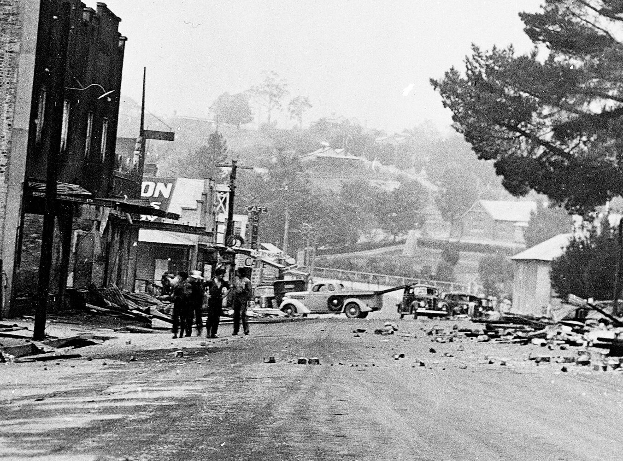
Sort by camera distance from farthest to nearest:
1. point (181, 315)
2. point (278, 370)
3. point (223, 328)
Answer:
point (223, 328)
point (181, 315)
point (278, 370)

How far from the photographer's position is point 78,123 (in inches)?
1610

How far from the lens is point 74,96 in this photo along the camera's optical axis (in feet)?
131

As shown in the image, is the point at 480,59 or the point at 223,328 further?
the point at 480,59

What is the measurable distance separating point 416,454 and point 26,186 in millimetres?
25370

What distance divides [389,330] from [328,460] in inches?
1358

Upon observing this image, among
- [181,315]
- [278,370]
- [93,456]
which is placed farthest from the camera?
[181,315]

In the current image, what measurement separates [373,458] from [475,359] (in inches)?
690

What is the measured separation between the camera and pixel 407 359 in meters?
26.4

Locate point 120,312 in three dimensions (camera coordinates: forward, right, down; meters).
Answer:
(37.36, -5.33, 2.29)

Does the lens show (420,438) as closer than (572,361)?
Yes

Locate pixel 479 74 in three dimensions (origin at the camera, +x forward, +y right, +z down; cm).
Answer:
(5408, 678, -633)

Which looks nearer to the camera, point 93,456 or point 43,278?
point 93,456

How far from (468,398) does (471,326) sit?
2830cm

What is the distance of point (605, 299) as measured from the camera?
56282mm

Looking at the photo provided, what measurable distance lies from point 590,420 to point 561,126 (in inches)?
1568

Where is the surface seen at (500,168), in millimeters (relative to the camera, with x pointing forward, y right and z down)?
(53868, 7575, -2488)

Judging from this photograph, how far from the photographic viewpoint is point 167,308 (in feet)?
144

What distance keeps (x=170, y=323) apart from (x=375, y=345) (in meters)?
8.48

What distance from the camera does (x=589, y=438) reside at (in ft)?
41.4

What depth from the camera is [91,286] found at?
39.6m

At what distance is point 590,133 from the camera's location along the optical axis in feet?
175

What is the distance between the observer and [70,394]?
48.1 ft
